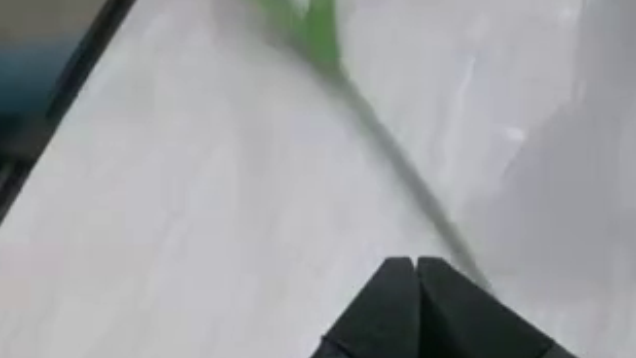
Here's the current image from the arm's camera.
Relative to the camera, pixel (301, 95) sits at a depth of 0.377 metres.
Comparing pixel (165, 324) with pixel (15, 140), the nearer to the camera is pixel (165, 324).
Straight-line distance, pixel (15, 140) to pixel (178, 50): 0.102 metres.
